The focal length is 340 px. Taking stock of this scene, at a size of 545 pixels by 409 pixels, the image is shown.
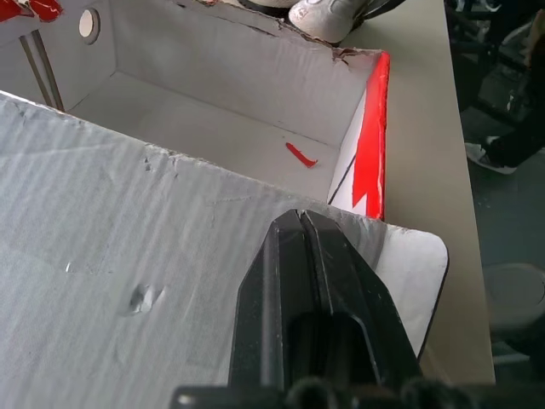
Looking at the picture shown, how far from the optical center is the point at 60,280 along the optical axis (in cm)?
9.6

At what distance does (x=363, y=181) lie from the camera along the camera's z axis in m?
0.117

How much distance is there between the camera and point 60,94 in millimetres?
211

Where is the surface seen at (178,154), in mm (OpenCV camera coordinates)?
(-30, -17, 109)

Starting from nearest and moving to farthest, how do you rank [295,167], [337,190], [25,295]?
1. [25,295]
2. [337,190]
3. [295,167]

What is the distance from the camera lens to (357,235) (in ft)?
0.349

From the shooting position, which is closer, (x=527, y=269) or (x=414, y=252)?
(x=414, y=252)

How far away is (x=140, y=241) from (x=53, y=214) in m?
0.027

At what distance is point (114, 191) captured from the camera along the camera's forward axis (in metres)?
0.107

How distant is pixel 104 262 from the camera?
9.8 cm

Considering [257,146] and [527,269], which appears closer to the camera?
[257,146]

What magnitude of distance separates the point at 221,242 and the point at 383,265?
0.050 metres

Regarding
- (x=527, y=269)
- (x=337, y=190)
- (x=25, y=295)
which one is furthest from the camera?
(x=527, y=269)

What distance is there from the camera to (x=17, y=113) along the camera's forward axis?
104mm

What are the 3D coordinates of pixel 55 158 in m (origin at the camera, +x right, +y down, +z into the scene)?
(-0.071, -0.016, 0.109)

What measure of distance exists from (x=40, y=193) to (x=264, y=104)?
0.535 feet

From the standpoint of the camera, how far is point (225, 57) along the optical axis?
0.219m

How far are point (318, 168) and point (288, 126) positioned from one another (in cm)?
3.9

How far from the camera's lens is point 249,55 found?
0.697 ft

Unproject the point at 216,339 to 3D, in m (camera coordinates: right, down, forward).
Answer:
(-0.016, 0.037, 0.094)

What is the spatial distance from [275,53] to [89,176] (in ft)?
0.465

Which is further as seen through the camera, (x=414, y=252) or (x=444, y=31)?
(x=444, y=31)

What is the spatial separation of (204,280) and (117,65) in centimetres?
21.9
